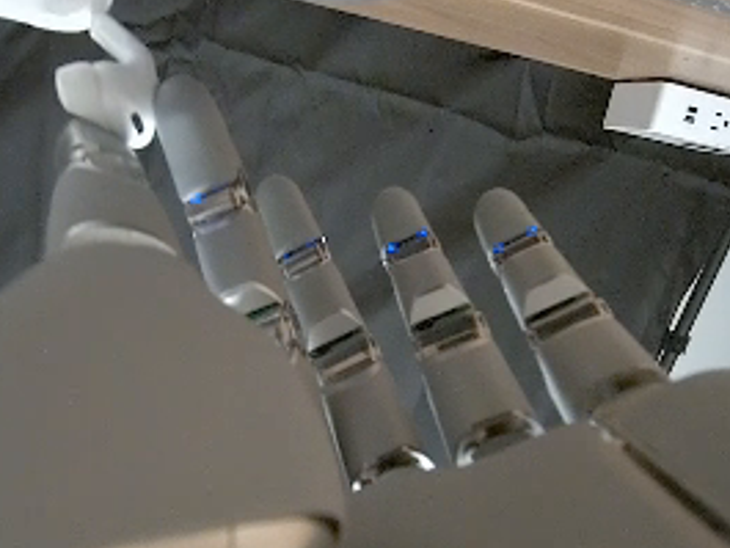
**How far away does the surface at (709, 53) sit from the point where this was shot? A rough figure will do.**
54 centimetres

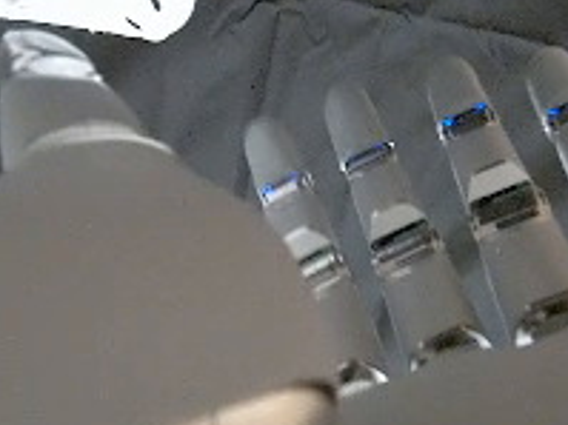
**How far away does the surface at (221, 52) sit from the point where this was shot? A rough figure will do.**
60 centimetres

